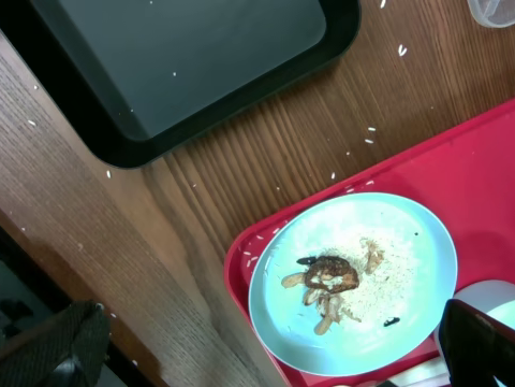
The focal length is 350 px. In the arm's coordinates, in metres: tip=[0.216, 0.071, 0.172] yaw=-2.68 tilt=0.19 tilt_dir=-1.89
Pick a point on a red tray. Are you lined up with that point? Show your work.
Red tray: at (499, 171)
Going straight down, the gripper lands at: (242, 161)
Offset right in the image ≈ 0.223 m
Offset up in the image ≈ -0.012 m
Image right, in the arm's axes = (cos(yaw), sin(yaw)) = (cos(-2.68), sin(-2.68)) = (-0.895, -0.445)
Image up, in the arm's axes = (-sin(yaw), cos(yaw)) = (0.445, -0.895)
Move = offset right × image right + offset up × image up = 0.223 × (-0.895, -0.445) + (-0.012) × (0.445, -0.895) = (-0.205, -0.088) m
Goal = tip + move = (0.216, 0.071) + (-0.205, -0.088) = (0.011, -0.017) m
Distance to move = √((-0.205)² + (-0.088)²) = 0.223 m
Lined up (within 0.02 m)? 0.223 ≥ 0.02, so no
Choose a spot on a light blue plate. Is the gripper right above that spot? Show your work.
Light blue plate: at (339, 354)
Going straight down, the gripper lands at: (242, 161)
Offset right in the image ≈ 0.089 m
Offset up in the image ≈ -0.189 m
Image right, in the arm's axes = (cos(yaw), sin(yaw)) = (cos(-2.68), sin(-2.68)) = (-0.895, -0.445)
Image up, in the arm's axes = (-sin(yaw), cos(yaw)) = (0.445, -0.895)
Move = offset right × image right + offset up × image up = 0.089 × (-0.895, -0.445) + (-0.189) × (0.445, -0.895) = (-0.164, 0.130) m
Goal = tip + move = (0.216, 0.071) + (-0.164, 0.130) = (0.052, 0.201) m
Distance to move = √((-0.164)² + 0.130²) = 0.209 m
Lined up (within 0.02 m)? 0.209 ≥ 0.02, so no
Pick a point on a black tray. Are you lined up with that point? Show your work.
Black tray: at (131, 135)
Going straight down, the gripper lands at: (242, 161)
Offset right in the image ≈ -0.080 m
Offset up in the image ≈ 0.021 m
Image right, in the arm's axes = (cos(yaw), sin(yaw)) = (cos(-2.68), sin(-2.68)) = (-0.895, -0.445)
Image up, in the arm's axes = (-sin(yaw), cos(yaw)) = (0.445, -0.895)
Move = offset right × image right + offset up × image up = -0.080 × (-0.895, -0.445) + 0.021 × (0.445, -0.895) = (0.081, 0.017) m
Goal = tip + move = (0.216, 0.071) + (0.081, 0.017) = (0.297, 0.088) m
Distance to move = √(0.081² + 0.017²) = 0.083 m
Lined up (within 0.02 m)? 0.083 ≥ 0.02, so no
